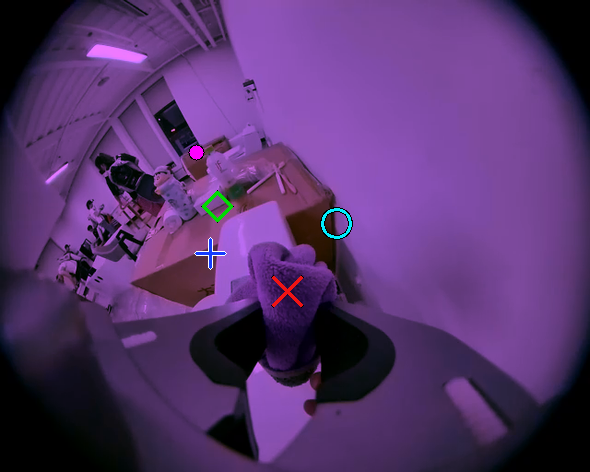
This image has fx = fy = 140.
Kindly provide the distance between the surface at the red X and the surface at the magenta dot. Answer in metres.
3.100
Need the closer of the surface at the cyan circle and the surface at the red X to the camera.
surface at the red X
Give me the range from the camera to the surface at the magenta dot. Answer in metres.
2.075
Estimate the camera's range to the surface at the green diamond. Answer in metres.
0.476
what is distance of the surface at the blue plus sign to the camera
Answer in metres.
0.371
